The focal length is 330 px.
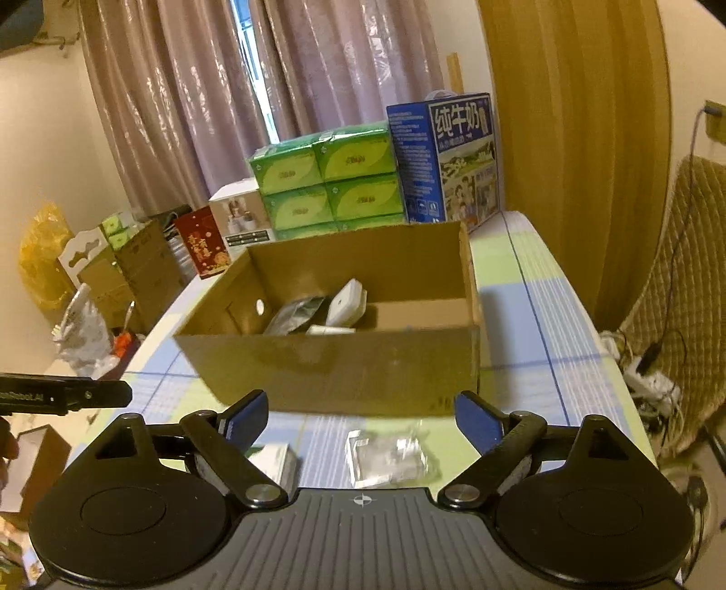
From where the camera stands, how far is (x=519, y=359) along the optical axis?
379 millimetres

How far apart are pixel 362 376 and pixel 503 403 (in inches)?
6.24

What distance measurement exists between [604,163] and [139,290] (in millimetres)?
1529

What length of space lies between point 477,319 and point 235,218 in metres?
0.547

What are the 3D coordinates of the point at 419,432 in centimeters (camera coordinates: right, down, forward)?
(6.2, 12.1, 33.7)

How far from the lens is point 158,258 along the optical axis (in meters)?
1.249

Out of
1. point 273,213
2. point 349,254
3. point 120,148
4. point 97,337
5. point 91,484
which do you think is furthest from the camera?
point 120,148

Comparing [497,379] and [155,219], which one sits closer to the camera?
[497,379]

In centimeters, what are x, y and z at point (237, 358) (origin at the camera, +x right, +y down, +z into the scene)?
(-13.1, 4.6, 34.5)

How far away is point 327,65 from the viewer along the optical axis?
1135 mm

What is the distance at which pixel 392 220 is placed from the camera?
0.607 m

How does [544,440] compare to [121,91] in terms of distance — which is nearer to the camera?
[544,440]

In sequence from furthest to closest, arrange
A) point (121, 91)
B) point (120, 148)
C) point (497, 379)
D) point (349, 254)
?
point (120, 148) > point (121, 91) > point (349, 254) > point (497, 379)

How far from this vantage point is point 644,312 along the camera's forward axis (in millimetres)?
664

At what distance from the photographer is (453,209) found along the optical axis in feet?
1.894

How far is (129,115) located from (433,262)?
190.9 cm

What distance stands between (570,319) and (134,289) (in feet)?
4.347

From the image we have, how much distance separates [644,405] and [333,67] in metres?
1.554

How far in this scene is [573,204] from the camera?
25.65 inches

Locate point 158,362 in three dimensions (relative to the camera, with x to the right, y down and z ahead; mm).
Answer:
(-361, 83, 526)

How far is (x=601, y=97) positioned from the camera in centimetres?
48.1

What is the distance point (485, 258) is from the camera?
56.5 centimetres
